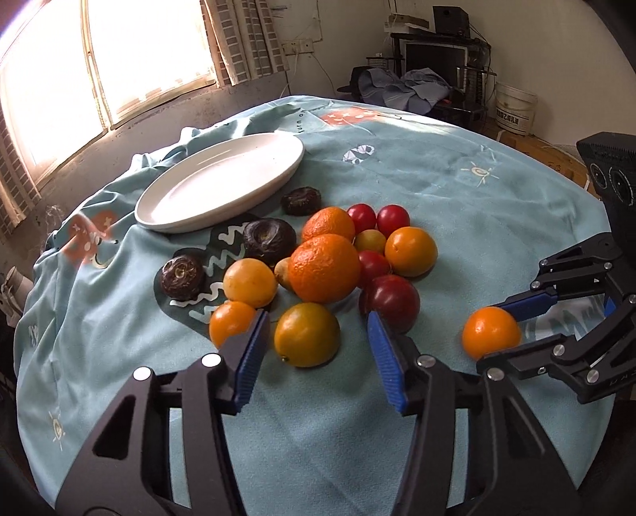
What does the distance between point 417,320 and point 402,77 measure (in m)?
1.45

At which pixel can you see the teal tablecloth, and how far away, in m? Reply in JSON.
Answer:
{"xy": [437, 190], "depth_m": 0.248}

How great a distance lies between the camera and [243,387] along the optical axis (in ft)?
0.23

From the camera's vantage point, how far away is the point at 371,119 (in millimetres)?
417

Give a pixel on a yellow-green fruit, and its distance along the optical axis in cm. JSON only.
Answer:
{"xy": [307, 339], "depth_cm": 12.7}

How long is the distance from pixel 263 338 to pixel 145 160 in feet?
1.95

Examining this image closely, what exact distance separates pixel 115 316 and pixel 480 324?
305 mm

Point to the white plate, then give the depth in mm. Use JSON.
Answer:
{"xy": [222, 182], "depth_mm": 326}

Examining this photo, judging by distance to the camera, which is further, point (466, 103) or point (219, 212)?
point (466, 103)

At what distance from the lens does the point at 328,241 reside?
0.15 meters

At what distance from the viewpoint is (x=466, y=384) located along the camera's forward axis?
0.206 feet

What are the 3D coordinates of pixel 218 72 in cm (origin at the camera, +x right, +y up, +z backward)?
(-42.2, 76.7, -76.9)

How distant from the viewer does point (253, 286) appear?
0.529 feet

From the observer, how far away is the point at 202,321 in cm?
17.3

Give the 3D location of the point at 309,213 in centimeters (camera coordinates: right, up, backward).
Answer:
(-0.8, 3.9, -24.7)

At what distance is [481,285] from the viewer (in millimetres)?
157

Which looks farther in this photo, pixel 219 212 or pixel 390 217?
pixel 219 212

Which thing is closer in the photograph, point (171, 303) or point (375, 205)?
point (171, 303)

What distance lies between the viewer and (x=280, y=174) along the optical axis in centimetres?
24.7

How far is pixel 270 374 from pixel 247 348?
6.6cm
